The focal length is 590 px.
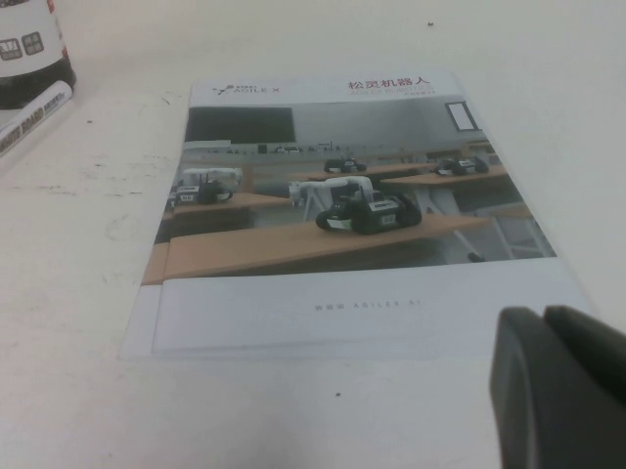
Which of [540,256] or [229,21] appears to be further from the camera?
[229,21]

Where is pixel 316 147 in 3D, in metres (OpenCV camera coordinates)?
(0.008, -0.066, 0.412)

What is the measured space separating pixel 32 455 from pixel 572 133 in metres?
0.379

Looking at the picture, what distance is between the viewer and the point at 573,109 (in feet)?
1.439

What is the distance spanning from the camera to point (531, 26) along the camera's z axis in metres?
0.557

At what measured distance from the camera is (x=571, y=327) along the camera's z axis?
0.102 metres

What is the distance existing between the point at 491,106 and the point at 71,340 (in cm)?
33.3

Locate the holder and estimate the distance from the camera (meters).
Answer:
(29, 59), 0.459 meters

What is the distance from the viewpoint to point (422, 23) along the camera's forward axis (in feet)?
1.874

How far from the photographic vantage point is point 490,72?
0.488 m

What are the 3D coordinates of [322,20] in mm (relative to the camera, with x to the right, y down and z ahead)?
(17, -220, 589)

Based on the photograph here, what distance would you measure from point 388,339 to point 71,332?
155 millimetres

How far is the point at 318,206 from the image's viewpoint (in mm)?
360

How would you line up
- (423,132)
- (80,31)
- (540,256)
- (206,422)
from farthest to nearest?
1. (80,31)
2. (423,132)
3. (540,256)
4. (206,422)

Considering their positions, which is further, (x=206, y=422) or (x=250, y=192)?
(x=250, y=192)

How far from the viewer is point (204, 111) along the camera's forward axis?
456 mm

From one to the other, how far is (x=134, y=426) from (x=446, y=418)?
5.18 inches

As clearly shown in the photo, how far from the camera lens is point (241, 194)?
0.373 meters
